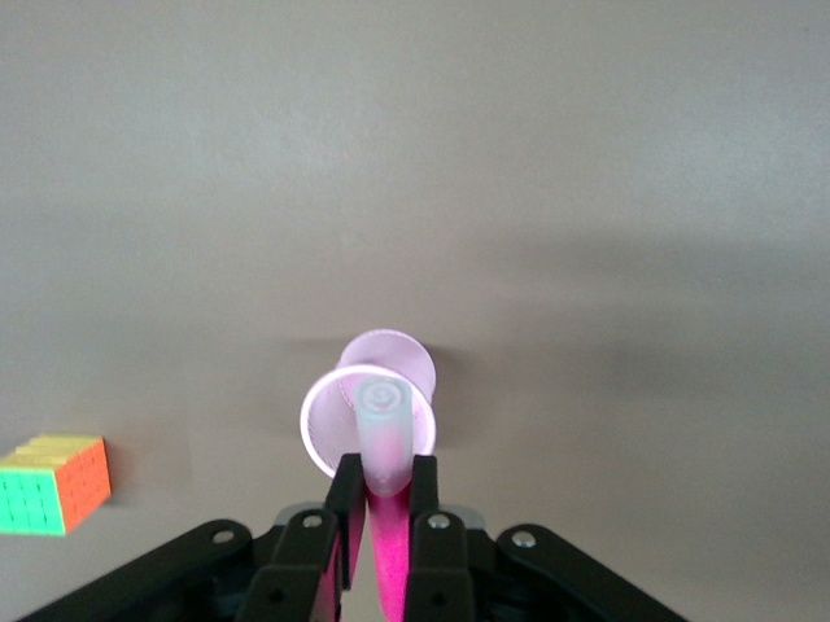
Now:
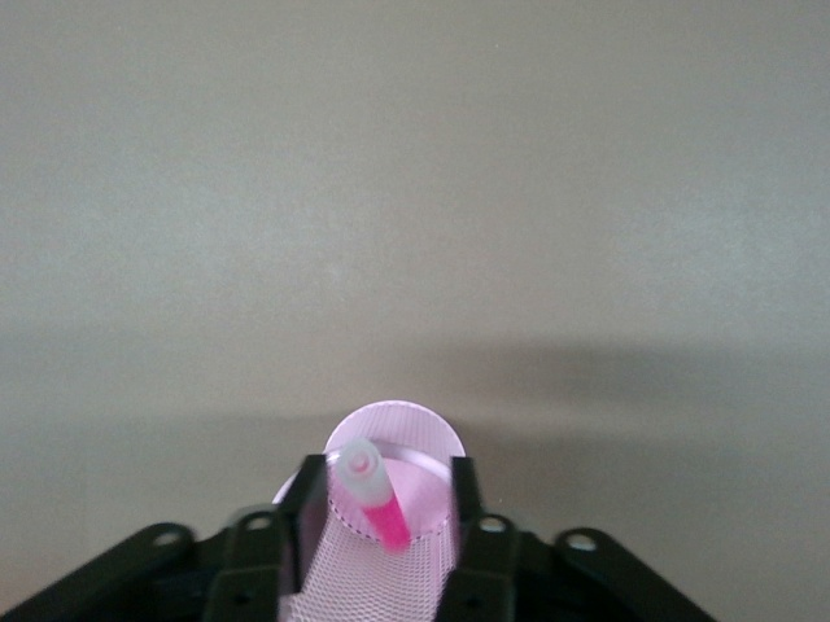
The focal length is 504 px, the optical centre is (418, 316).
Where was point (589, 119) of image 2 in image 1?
[530, 132]
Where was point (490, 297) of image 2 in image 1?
[454, 261]
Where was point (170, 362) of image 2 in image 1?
[235, 301]
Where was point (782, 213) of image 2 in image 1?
[669, 204]
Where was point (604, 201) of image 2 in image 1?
[538, 194]
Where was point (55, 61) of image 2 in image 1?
[140, 85]
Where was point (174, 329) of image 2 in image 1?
[237, 280]
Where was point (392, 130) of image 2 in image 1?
[385, 138]
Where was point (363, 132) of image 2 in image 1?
[364, 140]
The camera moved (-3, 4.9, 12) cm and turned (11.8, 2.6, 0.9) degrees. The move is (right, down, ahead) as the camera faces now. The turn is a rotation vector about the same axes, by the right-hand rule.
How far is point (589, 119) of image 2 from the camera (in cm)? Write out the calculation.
Same point in image 1: (530, 132)
Lens distortion: small
Without the rotation = (530, 132) rotated by (-11.8, -2.6, -0.9) degrees = (499, 243)
Disparity in y = 243 − 119 = 124 px
Pixels from centre = 243 − 316 = -73 px
Depth = (focal length × move down − pixels from centre × move ahead) ÷ disparity = (504 × 4.9 − (-73) × 12) ÷ 124 = (2469.6 − (-876)) ÷ 124 = 3345.6 ÷ 124 = 27.0 cm
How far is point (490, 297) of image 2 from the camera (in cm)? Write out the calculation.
Same point in image 1: (454, 261)
Lens distortion: small
Without the rotation = (454, 261) rotated by (-11.8, -2.6, -0.9) degrees = (431, 365)
Disparity in y = 365 − 297 = 68 px
Pixels from centre = 365 − 316 = 49 px
Depth = (focal length × move down − pixels from centre × move ahead) ÷ disparity = (504 × 4.9 − 49 × 12) ÷ 68 = (2469.6 − 588) ÷ 68 = 1881.6 ÷ 68 = 27.7 cm
